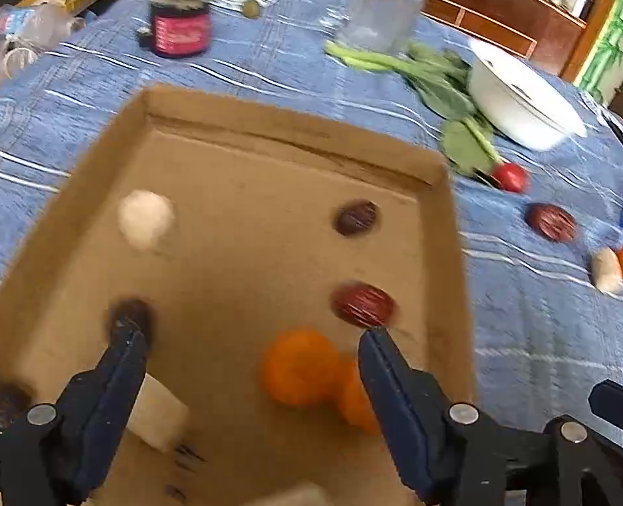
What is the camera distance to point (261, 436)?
16.2cm

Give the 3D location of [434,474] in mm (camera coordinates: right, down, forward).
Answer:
(25, 44, 68)

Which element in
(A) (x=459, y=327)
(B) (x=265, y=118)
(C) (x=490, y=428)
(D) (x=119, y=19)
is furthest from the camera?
(D) (x=119, y=19)

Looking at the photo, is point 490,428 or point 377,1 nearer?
point 490,428

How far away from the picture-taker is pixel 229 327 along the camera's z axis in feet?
0.616

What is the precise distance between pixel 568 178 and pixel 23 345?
0.471 m

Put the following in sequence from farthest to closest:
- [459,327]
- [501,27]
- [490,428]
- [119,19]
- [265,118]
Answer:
[501,27]
[119,19]
[265,118]
[459,327]
[490,428]

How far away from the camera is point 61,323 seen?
166mm

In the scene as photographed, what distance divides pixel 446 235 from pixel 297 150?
0.109m

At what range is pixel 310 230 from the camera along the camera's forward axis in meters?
0.235

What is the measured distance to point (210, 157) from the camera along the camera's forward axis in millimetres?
250

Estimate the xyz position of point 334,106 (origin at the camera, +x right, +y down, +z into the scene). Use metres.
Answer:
(0.021, -0.118, 0.312)

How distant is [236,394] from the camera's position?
0.558ft

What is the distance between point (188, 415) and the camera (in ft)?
0.521

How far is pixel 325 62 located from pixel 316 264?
23.3cm

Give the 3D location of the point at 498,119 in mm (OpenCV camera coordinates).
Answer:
(183, -123, 342)

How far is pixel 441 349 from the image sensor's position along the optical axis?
0.195 meters

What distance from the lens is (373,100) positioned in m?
0.329

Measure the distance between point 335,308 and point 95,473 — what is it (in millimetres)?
155

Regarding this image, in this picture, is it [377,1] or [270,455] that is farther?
[377,1]

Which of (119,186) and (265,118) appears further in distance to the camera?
(265,118)

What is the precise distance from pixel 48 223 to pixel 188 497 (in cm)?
14.0

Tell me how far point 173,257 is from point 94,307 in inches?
1.96
